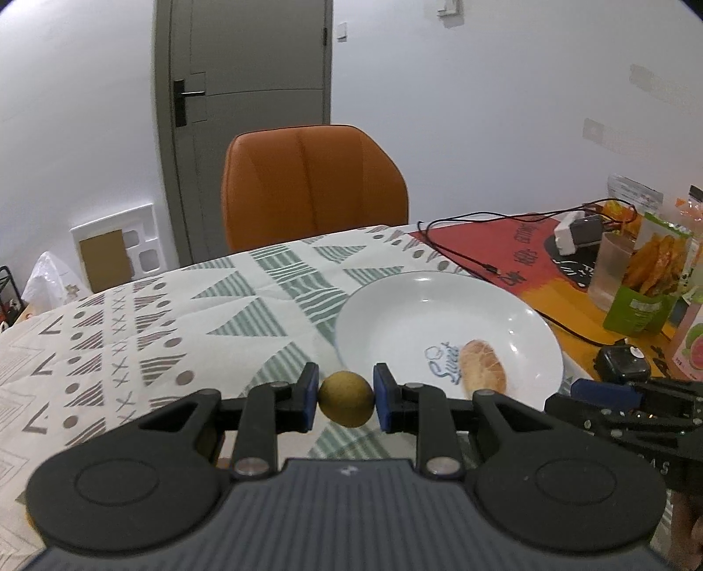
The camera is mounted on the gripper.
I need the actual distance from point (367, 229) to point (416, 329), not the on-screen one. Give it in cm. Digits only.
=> 27.1
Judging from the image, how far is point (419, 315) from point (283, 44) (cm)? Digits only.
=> 161.4
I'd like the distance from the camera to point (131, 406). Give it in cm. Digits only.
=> 22.4
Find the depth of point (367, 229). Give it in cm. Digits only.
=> 55.0
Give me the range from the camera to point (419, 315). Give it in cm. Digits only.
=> 33.6
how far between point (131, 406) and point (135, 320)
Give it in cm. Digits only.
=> 13.7
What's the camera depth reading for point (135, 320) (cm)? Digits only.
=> 32.6
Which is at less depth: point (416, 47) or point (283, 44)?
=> point (416, 47)
